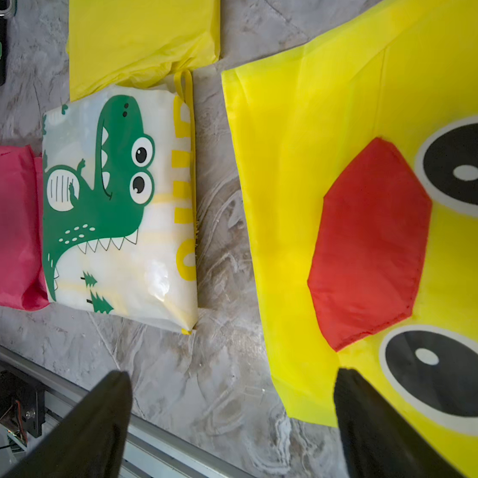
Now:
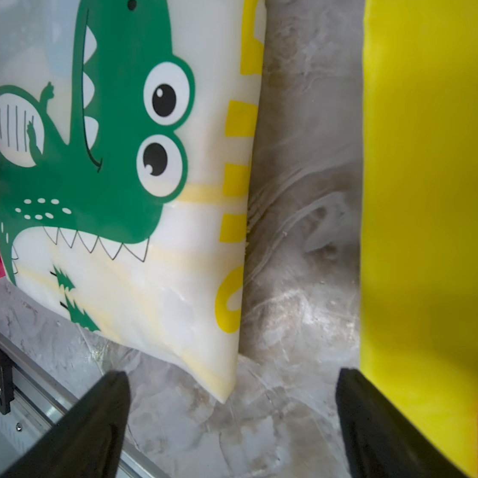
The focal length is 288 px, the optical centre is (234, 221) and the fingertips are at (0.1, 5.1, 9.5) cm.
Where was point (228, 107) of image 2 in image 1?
[171, 153]
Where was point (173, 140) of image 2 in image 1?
[147, 173]
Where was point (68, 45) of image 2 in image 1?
[93, 138]
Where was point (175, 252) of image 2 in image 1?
[152, 232]
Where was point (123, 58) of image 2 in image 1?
[121, 139]
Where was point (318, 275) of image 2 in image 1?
[236, 239]
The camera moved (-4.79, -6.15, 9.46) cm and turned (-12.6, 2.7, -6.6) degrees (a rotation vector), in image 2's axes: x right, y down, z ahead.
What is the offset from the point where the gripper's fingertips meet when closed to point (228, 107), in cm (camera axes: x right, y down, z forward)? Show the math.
In image 1: (171, 153)
Lens distortion: small
Corrected for the turn = (171, 153) rotated by (12.6, -2.7, 6.6) degrees = (164, 72)
Disparity in x = 164 - 228 = -64 px
Pixels from centre = 164 - 234 = -70 px
Depth = (focal length × move right - pixels from centre × move ahead) / disparity = (288 × (-4.79) - (-70) × 9.46) / (-64) = (-1379.52 - (-662.2)) / (-64) = -717.32 / (-64) = 11.2 cm
Right of the camera ≈ -0.2 cm
Down from the camera ≈ -4.1 cm
Offset = (right, down, depth) - fingertips = (-0.2, -4.1, 11.2) - (0.1, 5.1, 9.5) = (-0.3, -9.2, 1.7) cm
Between the fingers? no
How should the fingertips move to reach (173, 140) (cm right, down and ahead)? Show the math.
In image 1: (147, 173)
Lens distortion: small
Corrected for the turn = (147, 173) rotated by (12.6, -2.7, 6.6) degrees = (136, 91)
Disparity in y = 91 - 140 = -49 px
Pixels from centre = 91 - 221 = -130 px
Depth = (focal length × move down - pixels from centre × move ahead) / disparity = (288 × (-6.15) - (-130) × 9.46) / (-49) = (-1771.2 - (-1229.8)) / (-49) = -541.4 / (-49) = 11.0 cm
Right of the camera ≈ -2.3 cm
Down from the camera ≈ -2.9 cm
Offset = (right, down, depth) - fingertips = (-2.3, -2.9, 11.0) - (0.1, 5.1, 9.5) = (-2.4, -8.0, 1.5) cm
Between the fingers? no
